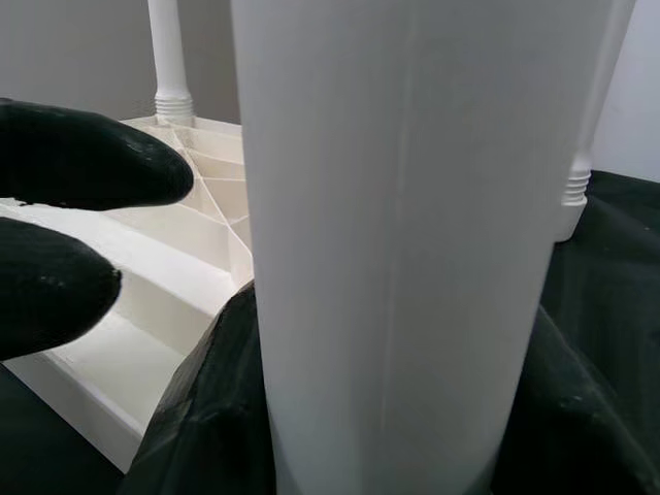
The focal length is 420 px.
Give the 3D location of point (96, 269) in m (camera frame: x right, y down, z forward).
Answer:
(-0.049, 0.006, 0.086)

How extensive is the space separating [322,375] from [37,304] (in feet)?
0.209

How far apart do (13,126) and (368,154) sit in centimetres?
11.4

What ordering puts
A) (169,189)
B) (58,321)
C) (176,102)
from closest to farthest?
(58,321) → (169,189) → (176,102)

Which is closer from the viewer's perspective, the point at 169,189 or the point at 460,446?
the point at 460,446

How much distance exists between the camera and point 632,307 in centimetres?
29.5

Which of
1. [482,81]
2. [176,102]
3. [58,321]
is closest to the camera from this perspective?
[482,81]

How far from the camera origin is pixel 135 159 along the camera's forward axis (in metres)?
0.117

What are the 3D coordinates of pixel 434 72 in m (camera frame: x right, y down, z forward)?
(0.012, -0.019, 0.047)

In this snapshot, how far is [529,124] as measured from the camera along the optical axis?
0.048 meters

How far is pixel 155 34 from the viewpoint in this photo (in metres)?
0.481

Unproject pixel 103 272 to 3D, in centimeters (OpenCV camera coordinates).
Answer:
(-5.0, 0.7, 9.1)

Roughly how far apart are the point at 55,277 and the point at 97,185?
0.047m

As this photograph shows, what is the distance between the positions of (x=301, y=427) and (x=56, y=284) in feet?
0.193

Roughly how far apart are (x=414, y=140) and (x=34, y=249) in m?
0.078

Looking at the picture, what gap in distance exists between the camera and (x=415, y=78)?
0.157ft

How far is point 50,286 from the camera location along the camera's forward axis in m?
0.082

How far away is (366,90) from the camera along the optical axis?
1.95 inches

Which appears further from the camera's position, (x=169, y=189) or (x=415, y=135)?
(x=169, y=189)

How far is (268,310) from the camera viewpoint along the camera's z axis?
56mm

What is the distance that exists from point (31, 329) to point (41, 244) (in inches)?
0.67

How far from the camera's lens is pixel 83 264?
0.279 ft
